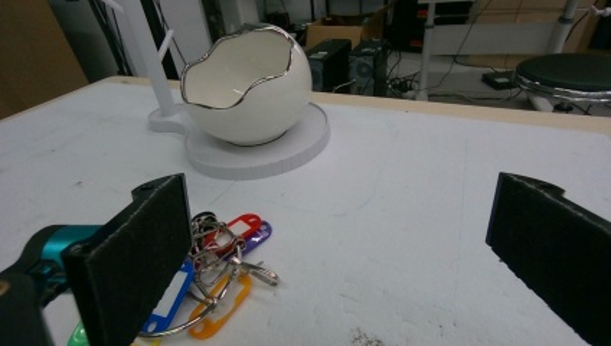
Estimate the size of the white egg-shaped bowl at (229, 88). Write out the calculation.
Actual size: about 12.2 cm
Edge pixels: (200, 128), (298, 48)
Apparent size = sqrt((298 - 200)^2 + (128 - 48)^2) = 127 px
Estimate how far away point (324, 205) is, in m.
0.265
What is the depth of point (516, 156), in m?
0.293
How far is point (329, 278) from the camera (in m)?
0.207
